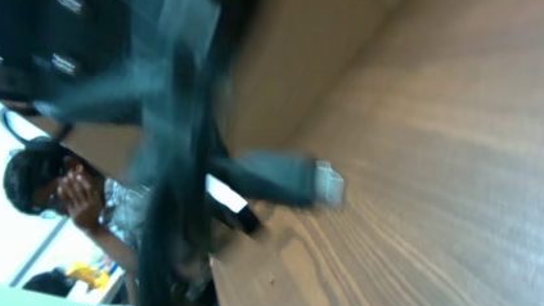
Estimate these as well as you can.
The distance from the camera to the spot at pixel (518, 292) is 11.6 inches.
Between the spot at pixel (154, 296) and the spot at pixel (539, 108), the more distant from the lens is the spot at pixel (539, 108).
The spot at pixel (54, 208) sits 50.1 inches from the camera.
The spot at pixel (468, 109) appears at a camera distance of 19.4 inches.
